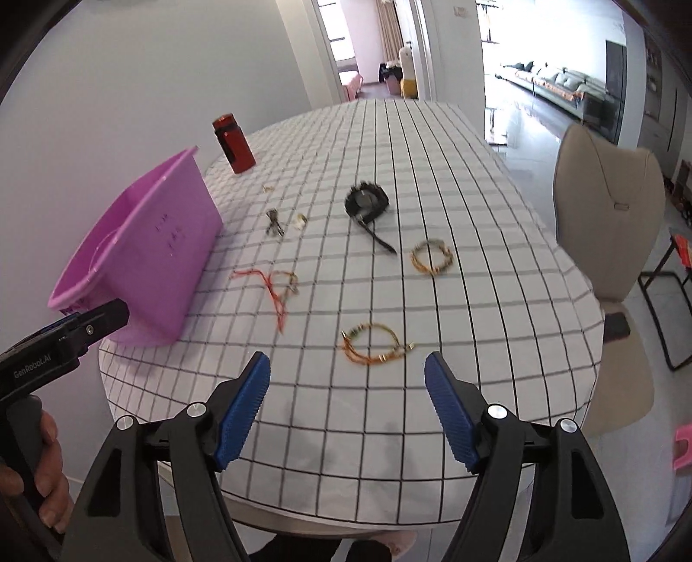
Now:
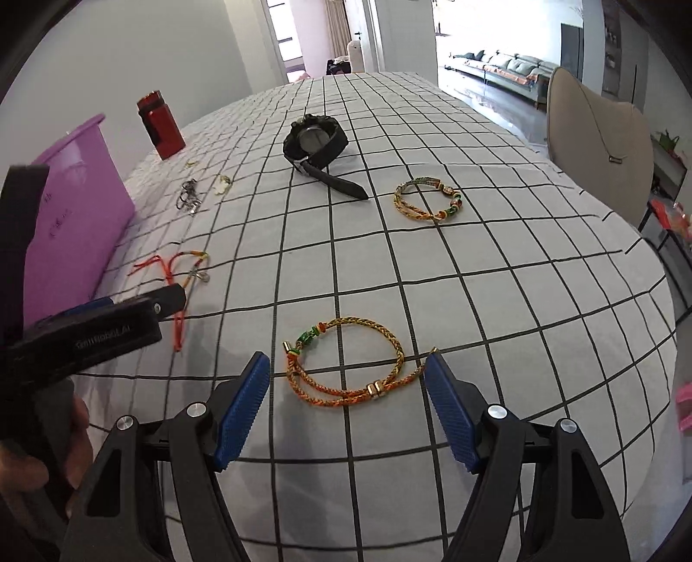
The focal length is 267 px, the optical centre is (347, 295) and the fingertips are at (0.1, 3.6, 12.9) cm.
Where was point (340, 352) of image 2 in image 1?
[369, 339]
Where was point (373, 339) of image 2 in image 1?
[385, 334]
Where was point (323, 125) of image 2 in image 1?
[373, 191]
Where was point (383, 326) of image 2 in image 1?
[392, 330]
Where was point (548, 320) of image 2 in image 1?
[481, 339]
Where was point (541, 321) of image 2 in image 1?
[477, 339]
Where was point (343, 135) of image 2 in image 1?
[386, 200]
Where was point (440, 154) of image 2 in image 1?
[451, 217]
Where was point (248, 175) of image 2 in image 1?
[319, 217]
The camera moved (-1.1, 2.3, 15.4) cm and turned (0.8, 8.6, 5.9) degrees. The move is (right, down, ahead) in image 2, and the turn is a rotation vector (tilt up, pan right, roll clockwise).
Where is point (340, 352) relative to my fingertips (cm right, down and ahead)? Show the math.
Match in image 1: (369, 339)
Lens distortion: too large to triangulate
Estimated depth ≈ 13.8 cm
Right of the camera = (x - centre x) * depth / focal length = (340 - 347) * 13.8 / 267 = -0.4 cm
Down from the camera = (y - centre y) * depth / focal length = (352 - 295) * 13.8 / 267 = 2.9 cm
From the fingertips = (right, down, depth) - fingertips = (-0.4, 2.9, 13.8) - (0.1, 3.6, 12.9) = (-0.5, -0.7, 0.9) cm
Between the fingers? maybe
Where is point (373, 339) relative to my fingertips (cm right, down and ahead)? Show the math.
Match in image 1: (385, 334)
Lens distortion: small
Corrected for the turn = (385, 334) rotated by (-0.8, -8.6, -5.9) degrees = (349, 335)
Parallax in x = 349 - 373 = -24 px
Pixels from centre = 349 - 347 = 2 px
Depth = (focal length * move right - pixels from centre * move ahead) / parallax = (267 * (-1.1) - 2 * 15.4) / (-24) = (-293.7 - 30.8) / (-24) = -324.5 / (-24) = 13.5 cm
Right of the camera = (x - centre x) * depth / focal length = (373 - 347) * 13.5 / 267 = 1.3 cm
Down from the camera = (y - centre y) * depth / focal length = (339 - 295) * 13.5 / 267 = 2.2 cm
From the fingertips = (right, down, depth) - fingertips = (1.3, 2.2, 13.5) - (0.1, 3.6, 12.9) = (1.2, -1.4, 0.6) cm
Between the fingers? maybe
